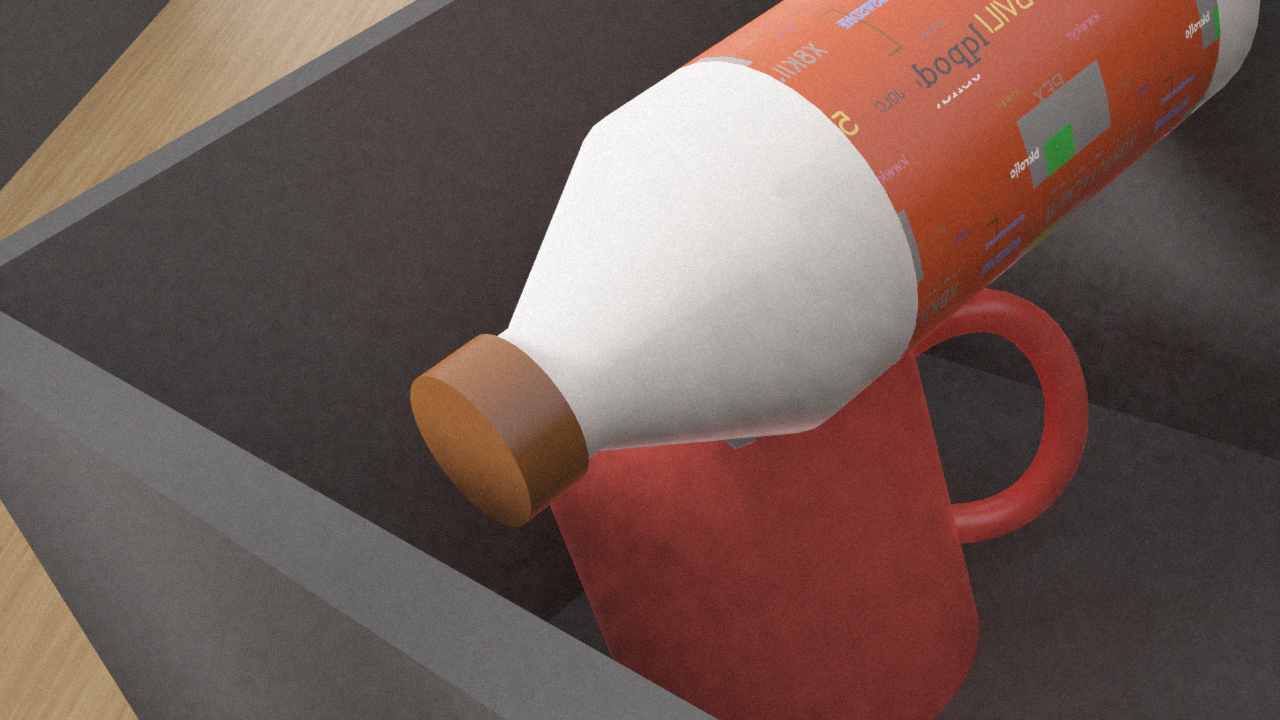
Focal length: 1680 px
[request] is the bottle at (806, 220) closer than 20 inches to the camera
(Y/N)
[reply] Y
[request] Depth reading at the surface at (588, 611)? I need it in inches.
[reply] 18 inches
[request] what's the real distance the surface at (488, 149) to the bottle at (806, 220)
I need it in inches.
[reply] 6 inches
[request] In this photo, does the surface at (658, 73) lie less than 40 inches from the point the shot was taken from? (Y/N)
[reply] Y
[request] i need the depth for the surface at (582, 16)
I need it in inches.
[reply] 17 inches
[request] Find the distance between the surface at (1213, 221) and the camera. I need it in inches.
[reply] 16 inches
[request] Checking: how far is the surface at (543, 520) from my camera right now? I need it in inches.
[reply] 18 inches
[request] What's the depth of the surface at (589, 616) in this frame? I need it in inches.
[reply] 18 inches
